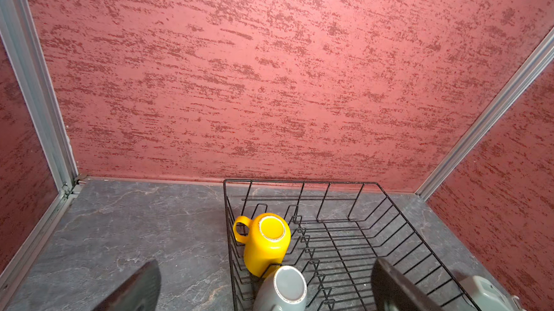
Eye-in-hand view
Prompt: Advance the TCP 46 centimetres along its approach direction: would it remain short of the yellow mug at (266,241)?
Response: nope

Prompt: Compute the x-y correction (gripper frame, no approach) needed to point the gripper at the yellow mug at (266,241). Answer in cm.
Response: right: 0.2 centimetres / down: 22.0 centimetres

